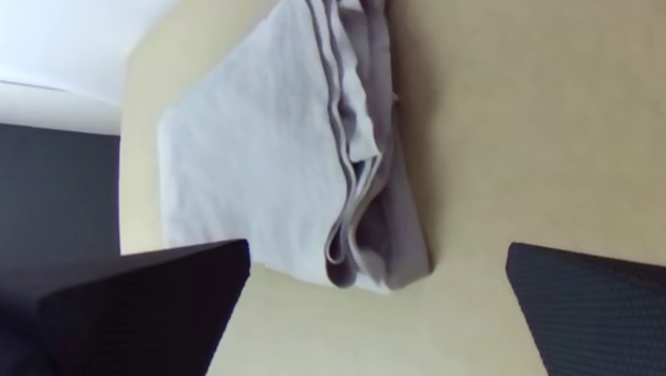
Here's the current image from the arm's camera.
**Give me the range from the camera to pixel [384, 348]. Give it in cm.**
27.2 centimeters

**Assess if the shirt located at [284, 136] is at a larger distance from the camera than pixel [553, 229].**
yes

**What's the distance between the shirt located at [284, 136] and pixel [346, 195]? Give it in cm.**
6.9 centimeters

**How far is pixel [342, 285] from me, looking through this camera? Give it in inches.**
10.2 inches

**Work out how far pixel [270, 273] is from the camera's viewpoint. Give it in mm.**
365 millimeters

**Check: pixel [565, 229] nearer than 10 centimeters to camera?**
no

